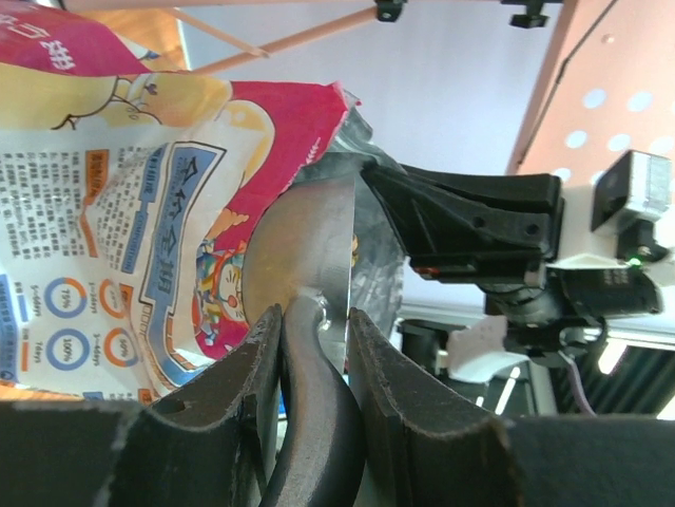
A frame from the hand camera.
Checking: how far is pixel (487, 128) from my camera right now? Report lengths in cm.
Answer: 73.1 cm
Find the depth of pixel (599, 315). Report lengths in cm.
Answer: 35.0 cm
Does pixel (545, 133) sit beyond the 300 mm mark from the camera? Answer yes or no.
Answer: Yes
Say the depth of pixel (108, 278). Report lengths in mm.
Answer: 250 mm
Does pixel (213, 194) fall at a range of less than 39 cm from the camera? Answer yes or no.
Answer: Yes
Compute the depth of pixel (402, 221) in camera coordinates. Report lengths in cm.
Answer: 32.3 cm
